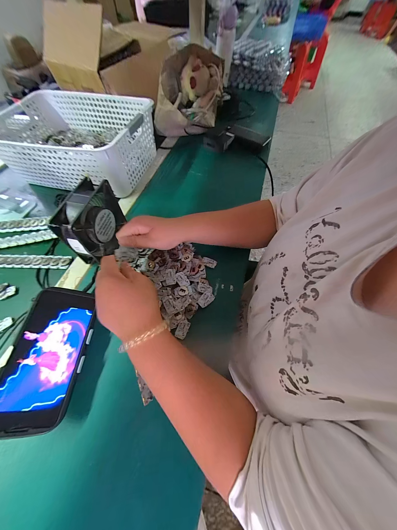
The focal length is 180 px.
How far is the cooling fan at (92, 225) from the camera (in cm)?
34.1
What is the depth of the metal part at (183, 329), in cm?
30.4
